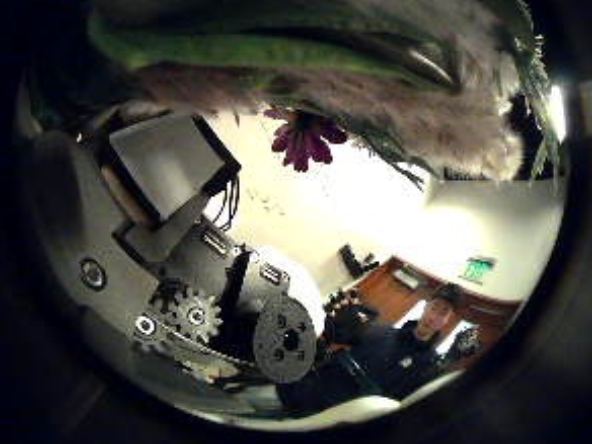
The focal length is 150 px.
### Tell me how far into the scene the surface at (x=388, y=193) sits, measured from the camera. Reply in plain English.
The surface at (x=388, y=193) is at a depth of 140.1 centimetres.

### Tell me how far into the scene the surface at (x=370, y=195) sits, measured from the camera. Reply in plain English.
The surface at (x=370, y=195) is at a depth of 133.8 centimetres.

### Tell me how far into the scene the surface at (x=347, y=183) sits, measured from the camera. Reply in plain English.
The surface at (x=347, y=183) is at a depth of 122.9 centimetres.

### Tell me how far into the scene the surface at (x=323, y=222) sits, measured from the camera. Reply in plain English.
The surface at (x=323, y=222) is at a depth of 128.8 centimetres.

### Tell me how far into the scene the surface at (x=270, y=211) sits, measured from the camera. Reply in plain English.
The surface at (x=270, y=211) is at a depth of 115.4 centimetres.

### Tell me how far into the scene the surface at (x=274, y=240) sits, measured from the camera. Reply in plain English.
The surface at (x=274, y=240) is at a depth of 124.8 centimetres.

